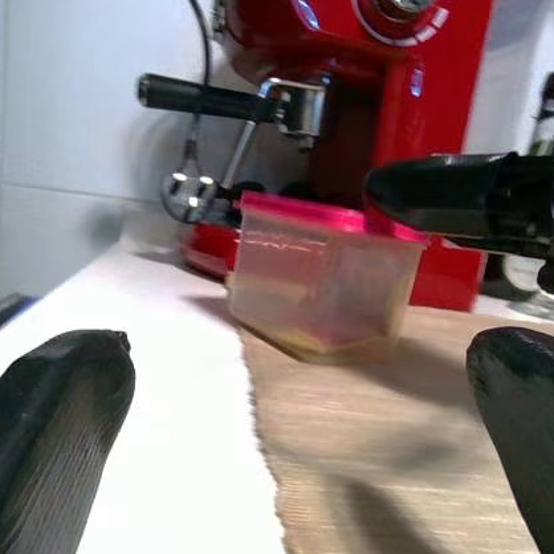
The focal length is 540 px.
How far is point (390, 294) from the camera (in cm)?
27.3
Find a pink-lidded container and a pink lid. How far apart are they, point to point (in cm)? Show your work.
Pink-lidded container: pixel (322, 281), depth ≈ 25.2 cm
Pink lid: pixel (337, 218), depth ≈ 24.8 cm
Offset in the image plane ≈ 3.0 cm
Depth offset = 25.2 - 24.8 = 0.4 cm
Straight-line distance = √(offset in the image plane² + depth offset²) = √(3.0² + 0.4²) = 3.0 cm
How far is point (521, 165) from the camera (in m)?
0.183
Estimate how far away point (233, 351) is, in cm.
24.4
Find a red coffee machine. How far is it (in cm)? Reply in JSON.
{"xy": [363, 62], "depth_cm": 41.3}
